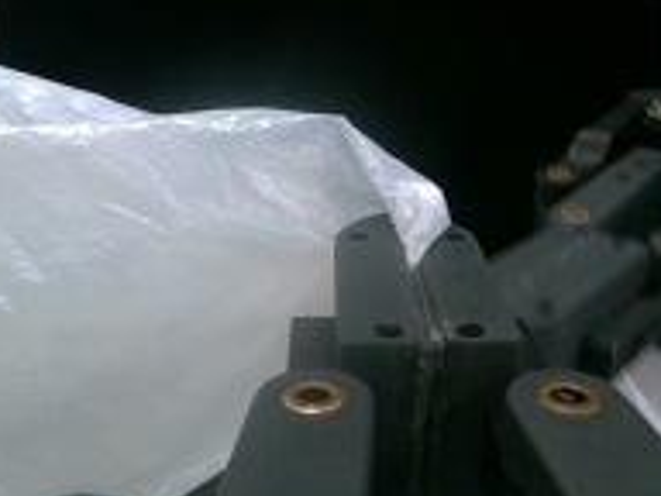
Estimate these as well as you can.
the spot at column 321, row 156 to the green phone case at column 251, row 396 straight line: can't see any green phone case
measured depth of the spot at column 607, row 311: 124 millimeters
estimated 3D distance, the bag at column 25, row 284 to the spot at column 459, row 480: 60 millimeters
